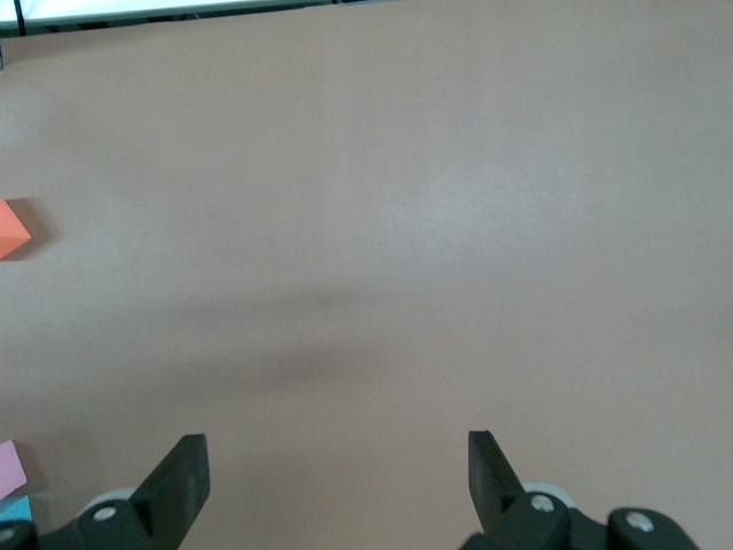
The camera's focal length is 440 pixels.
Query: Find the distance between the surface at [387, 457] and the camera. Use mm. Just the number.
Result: 595
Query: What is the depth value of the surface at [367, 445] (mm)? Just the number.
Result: 595
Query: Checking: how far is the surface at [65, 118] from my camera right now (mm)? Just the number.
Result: 581
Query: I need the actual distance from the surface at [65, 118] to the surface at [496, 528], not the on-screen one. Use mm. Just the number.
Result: 701
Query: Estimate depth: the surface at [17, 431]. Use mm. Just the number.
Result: 612
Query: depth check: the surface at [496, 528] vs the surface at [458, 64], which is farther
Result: surface at [458, 64]
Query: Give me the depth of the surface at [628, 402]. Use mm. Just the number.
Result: 578
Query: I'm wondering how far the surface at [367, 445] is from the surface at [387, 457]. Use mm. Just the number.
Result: 33
